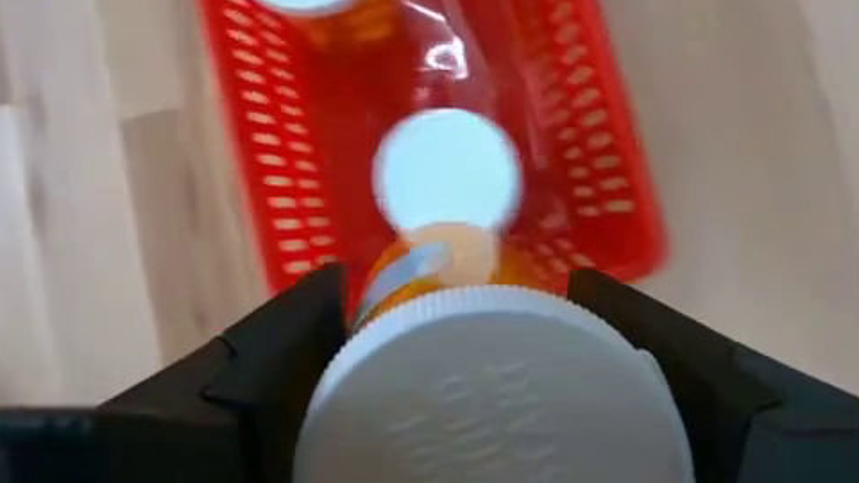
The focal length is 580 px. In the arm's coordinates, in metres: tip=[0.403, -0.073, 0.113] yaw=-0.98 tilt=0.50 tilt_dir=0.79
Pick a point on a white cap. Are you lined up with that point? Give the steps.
White cap: pixel (491, 408)
Going straight down, the gripper lands at: (467, 298)
Offset right in the image ~ 0.004 m
Offset up in the image ~ -0.011 m
Image right, in the arm's axes = (cos(yaw), sin(yaw)) = (cos(-0.98), sin(-0.98)) = (0.557, -0.830)
Image up, in the arm's axes = (-sin(yaw), cos(yaw)) = (0.830, 0.557)
Move = offset right * image right + offset up * image up = 0.004 * (0.557, -0.830) + (-0.011) * (0.830, 0.557) = (-0.007, -0.009) m
Target = tip + move = (0.403, -0.073) + (-0.007, -0.009) = (0.396, -0.082) m
Length of the move = sqrt((-0.007)**2 + (-0.009)**2) = 0.011 m
Lined up (within 0.02 m)? 0.011 < 0.02, so yes
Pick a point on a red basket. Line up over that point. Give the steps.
Red basket: pixel (260, 74)
Going straight down, the gripper lands at: (467, 298)
Offset right in the image ~ -0.069 m
Offset up in the image ~ 0.071 m
Image right, in the arm's axes = (cos(yaw), sin(yaw)) = (cos(-0.98), sin(-0.98)) = (0.557, -0.830)
Image up, in the arm's axes = (-sin(yaw), cos(yaw)) = (0.830, 0.557)
Move = offset right * image right + offset up * image up = -0.069 * (0.557, -0.830) + 0.071 * (0.830, 0.557) = (0.020, 0.097) m
Target = tip + move = (0.403, -0.073) + (0.020, 0.097) = (0.423, 0.024) m
Length of the move = sqrt(0.020**2 + 0.097**2) = 0.099 m
Already lined up (within 0.02 m)? 0.099 >= 0.02, so no
